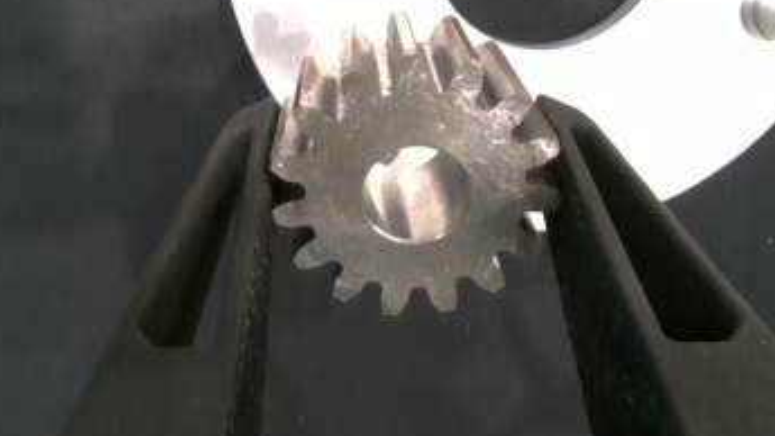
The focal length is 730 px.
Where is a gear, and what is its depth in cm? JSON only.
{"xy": [418, 144], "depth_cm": 10.1}
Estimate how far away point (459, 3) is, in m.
0.163
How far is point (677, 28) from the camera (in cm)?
15.8
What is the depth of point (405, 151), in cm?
12.0
